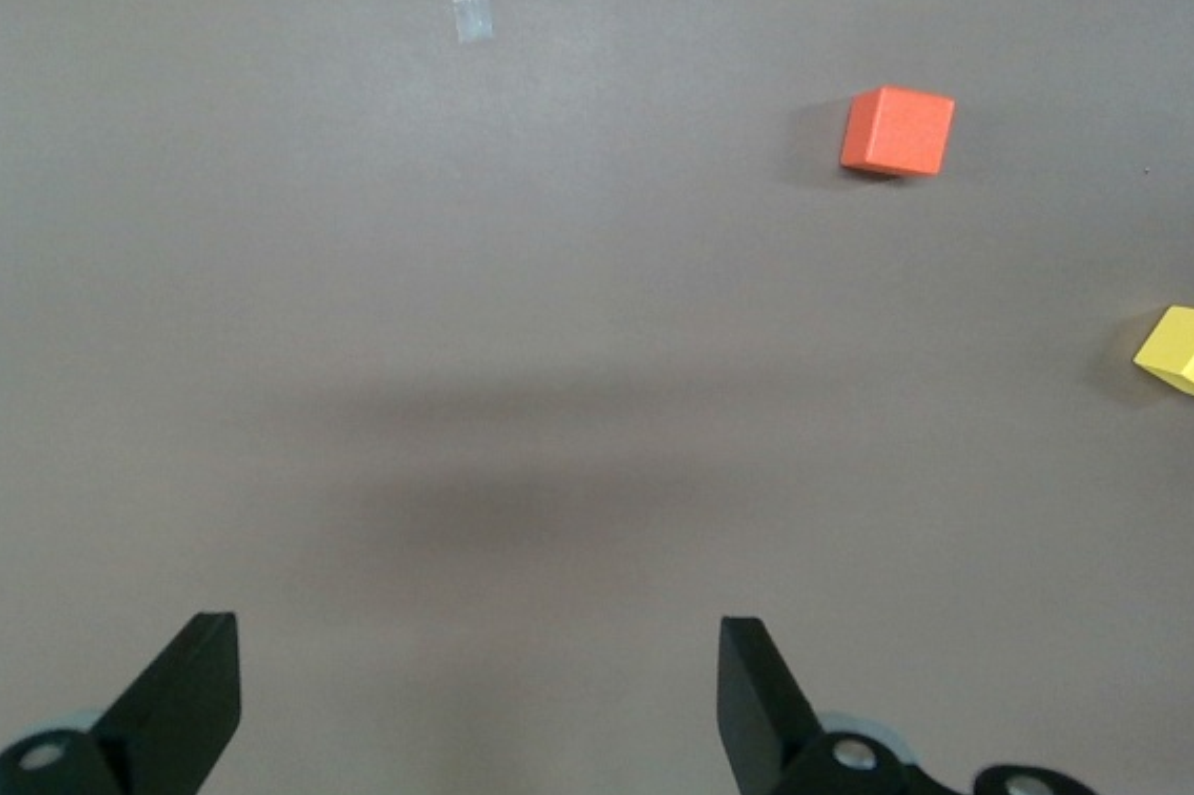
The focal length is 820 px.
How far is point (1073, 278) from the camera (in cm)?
58.6
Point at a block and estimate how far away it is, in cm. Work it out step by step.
Location: (898, 125)
Endpoints: (848, 121), (946, 141)
Span in the image = √((946 - 848)² + (141 - 121)²) = 100 px
Actual span ≈ 6.3 cm
Depth = focal length · actual span / span in the image = 820 · 6.3 / 100 = 51.7 cm
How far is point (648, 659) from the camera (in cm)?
63.6
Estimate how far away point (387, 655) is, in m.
0.635
